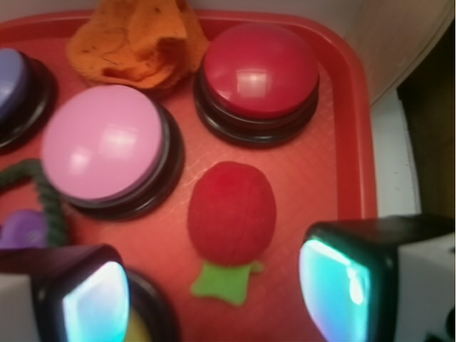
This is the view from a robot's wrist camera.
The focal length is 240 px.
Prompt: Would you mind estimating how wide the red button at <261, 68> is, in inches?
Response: 2.7 inches

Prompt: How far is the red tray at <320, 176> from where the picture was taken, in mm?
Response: 158 millimeters

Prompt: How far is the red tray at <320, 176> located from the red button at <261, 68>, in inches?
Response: 3.2 inches

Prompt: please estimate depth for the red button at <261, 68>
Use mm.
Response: 135 millimeters

